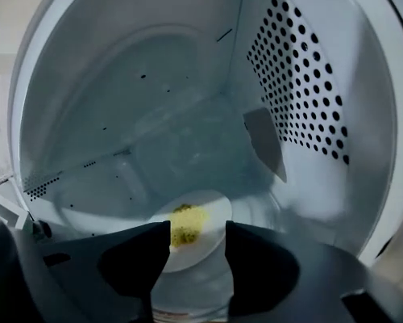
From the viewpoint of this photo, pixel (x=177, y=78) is 12.4 cm away.
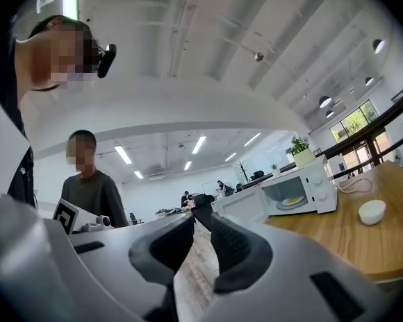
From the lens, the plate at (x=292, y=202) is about 50.8 cm away.
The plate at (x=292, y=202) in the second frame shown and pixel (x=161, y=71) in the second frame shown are 260.7 cm apart.
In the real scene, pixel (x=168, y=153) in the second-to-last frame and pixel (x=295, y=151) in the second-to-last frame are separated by 26.0 cm, point to point.
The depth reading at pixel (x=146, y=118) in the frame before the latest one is 20.0 cm.
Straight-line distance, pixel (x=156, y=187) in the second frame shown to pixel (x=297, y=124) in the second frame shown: 728.1 cm.
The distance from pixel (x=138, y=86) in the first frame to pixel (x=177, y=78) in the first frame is 4.5 cm.
